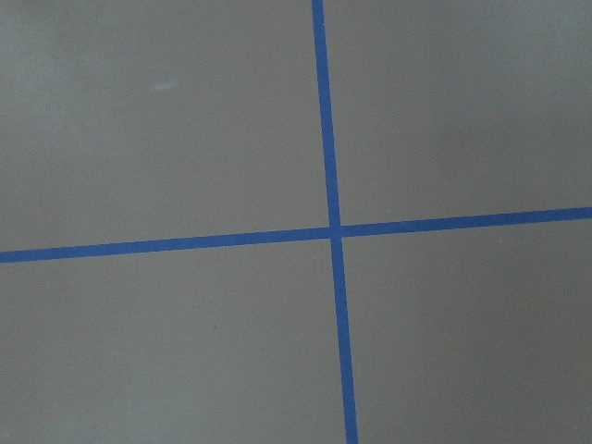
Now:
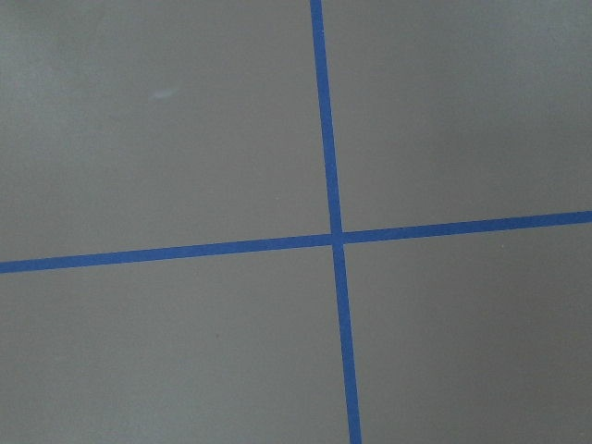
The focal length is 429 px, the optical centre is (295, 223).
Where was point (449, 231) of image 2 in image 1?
[447, 226]
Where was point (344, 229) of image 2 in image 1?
[342, 223]
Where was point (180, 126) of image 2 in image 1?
[180, 118]
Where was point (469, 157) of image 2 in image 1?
[468, 152]
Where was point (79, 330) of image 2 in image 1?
[77, 321]
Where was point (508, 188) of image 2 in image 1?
[506, 183]
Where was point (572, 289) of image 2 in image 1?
[568, 285]
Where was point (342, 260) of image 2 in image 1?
[340, 253]
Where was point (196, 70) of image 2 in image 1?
[196, 62]
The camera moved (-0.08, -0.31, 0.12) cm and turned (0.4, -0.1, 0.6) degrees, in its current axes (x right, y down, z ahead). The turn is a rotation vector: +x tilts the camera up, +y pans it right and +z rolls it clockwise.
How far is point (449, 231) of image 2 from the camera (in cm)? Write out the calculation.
In image 1: (447, 226)
Lens distortion: small
Without the rotation = (447, 226) rotated by (-0.4, 0.1, -0.6) degrees = (448, 227)
Shift in y = 227 - 231 = -4 px, too small to triangulate
Depth ≈ 37.2 cm
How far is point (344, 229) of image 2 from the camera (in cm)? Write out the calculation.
In image 1: (342, 223)
Lens distortion: small
Without the rotation = (342, 223) rotated by (-0.4, 0.1, -0.6) degrees = (343, 225)
Shift in y = 225 - 229 = -4 px, too small to triangulate
Depth ≈ 37.5 cm
